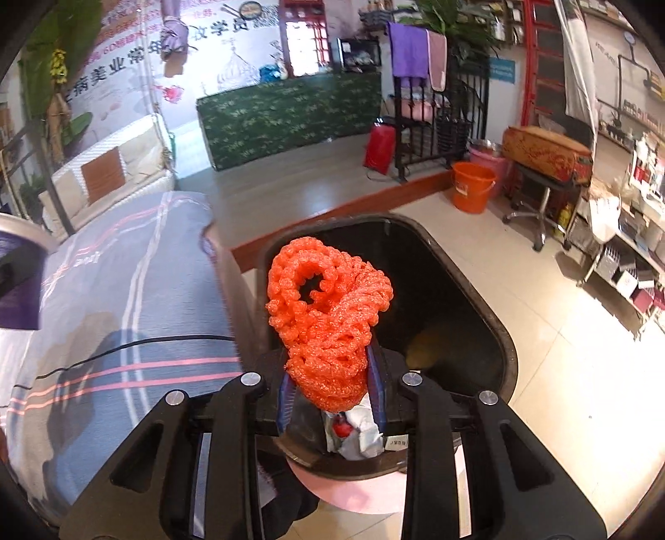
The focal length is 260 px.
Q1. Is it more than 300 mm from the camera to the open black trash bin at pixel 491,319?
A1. No.

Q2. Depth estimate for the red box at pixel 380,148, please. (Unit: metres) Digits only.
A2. 1.500

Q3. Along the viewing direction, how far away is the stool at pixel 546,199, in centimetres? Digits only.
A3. 107.4

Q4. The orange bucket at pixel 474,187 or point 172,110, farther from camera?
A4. point 172,110

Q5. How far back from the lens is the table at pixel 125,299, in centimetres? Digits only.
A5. 18.4

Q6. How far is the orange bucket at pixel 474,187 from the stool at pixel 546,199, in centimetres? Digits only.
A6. 47.9

